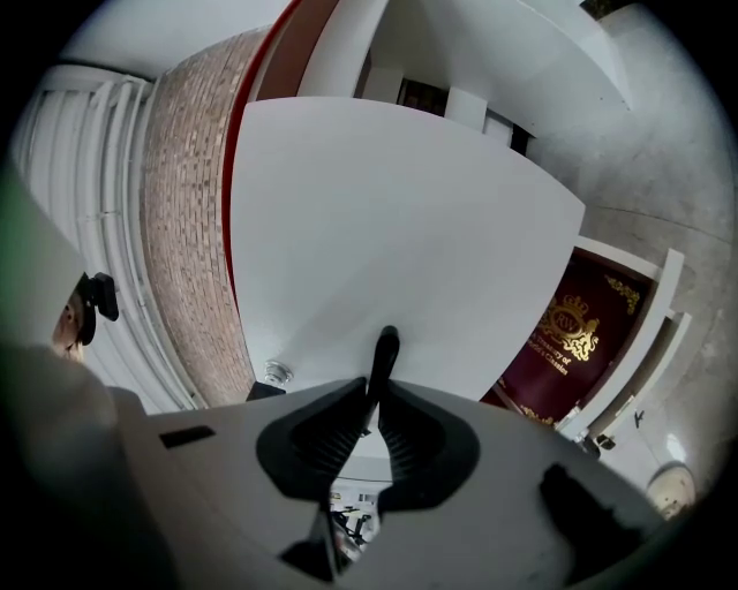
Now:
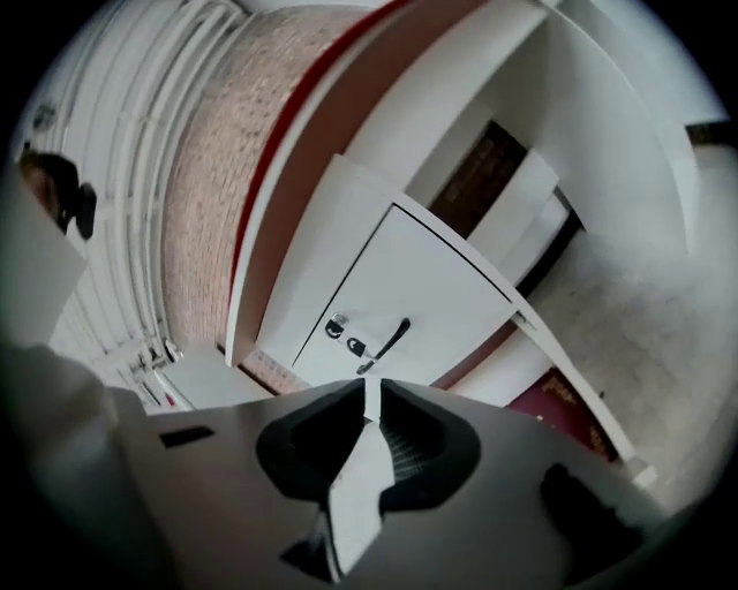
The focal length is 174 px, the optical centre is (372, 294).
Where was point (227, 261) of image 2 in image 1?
[228, 307]
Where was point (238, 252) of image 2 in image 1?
[229, 255]
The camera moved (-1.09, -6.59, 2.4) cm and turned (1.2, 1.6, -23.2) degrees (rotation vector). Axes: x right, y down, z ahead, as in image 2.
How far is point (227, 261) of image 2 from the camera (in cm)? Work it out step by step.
Match in image 1: (228, 307)
Lens distortion: too large to triangulate
Depth by eye ≈ 92.3 cm
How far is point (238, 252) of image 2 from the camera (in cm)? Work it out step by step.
Match in image 1: (229, 255)
Lens distortion: too large to triangulate
Depth by eye ≈ 14.3 cm
